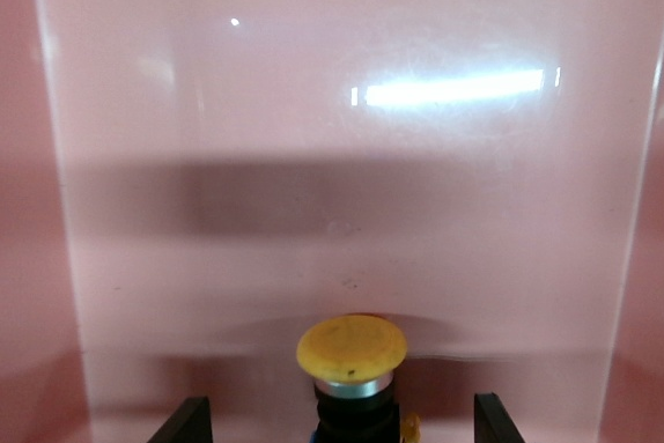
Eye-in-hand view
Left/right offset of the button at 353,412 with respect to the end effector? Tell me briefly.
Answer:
Just about 0.4cm to the right.
